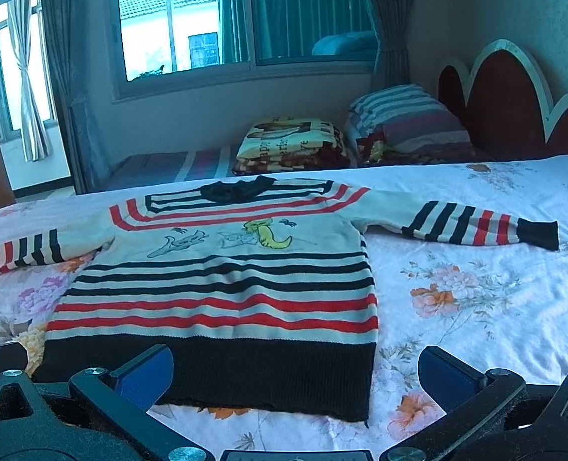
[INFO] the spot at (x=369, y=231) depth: 59 cm
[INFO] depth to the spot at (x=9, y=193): 225 cm
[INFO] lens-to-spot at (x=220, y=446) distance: 28 cm
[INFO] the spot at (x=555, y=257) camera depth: 48 cm
